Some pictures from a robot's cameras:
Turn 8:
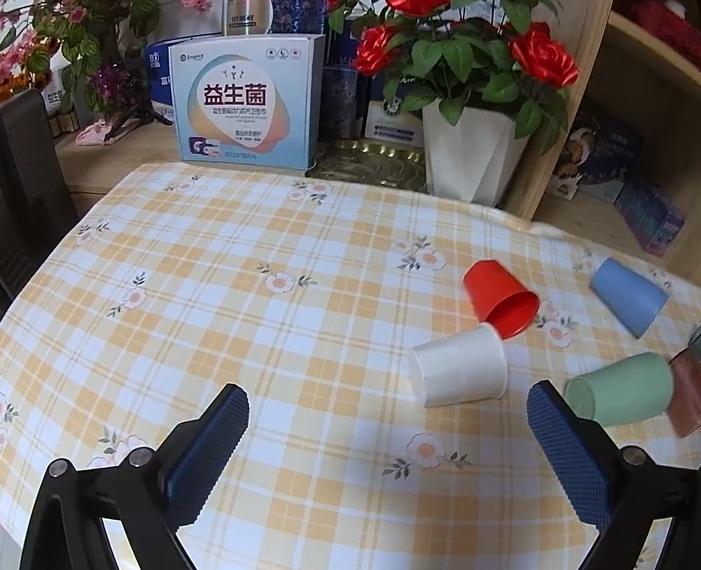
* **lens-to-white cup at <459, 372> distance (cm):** 23.1
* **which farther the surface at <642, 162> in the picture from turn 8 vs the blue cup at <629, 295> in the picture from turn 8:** surface at <642, 162> in the picture from turn 8
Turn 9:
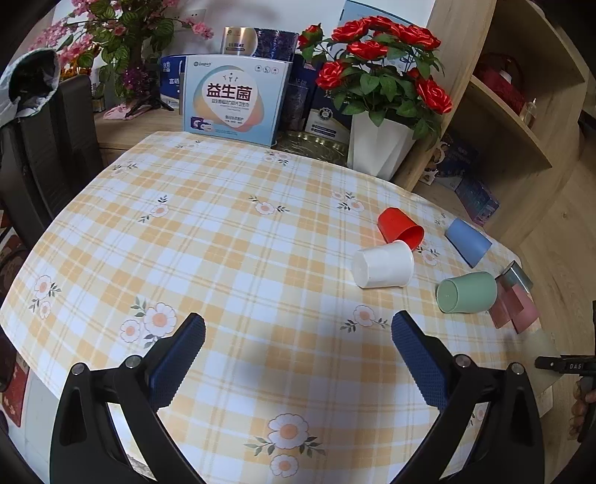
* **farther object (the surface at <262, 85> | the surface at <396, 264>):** surface at <262, 85>
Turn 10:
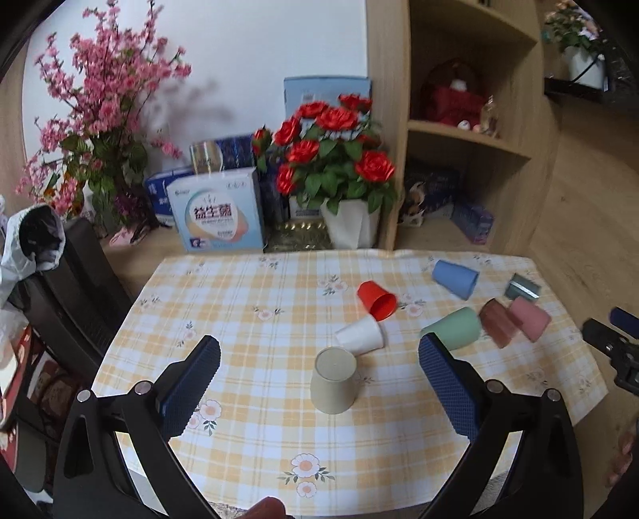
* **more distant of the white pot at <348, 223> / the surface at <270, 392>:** white pot at <348, 223>
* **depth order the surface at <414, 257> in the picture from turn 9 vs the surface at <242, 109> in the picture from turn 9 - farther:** surface at <242, 109> in the picture from turn 9
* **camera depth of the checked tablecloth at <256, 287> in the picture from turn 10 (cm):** 53.9
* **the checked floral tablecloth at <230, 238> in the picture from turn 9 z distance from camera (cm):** 29.0
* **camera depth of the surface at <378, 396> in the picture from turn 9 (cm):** 19.6
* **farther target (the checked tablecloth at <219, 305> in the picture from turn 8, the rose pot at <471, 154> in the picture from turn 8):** rose pot
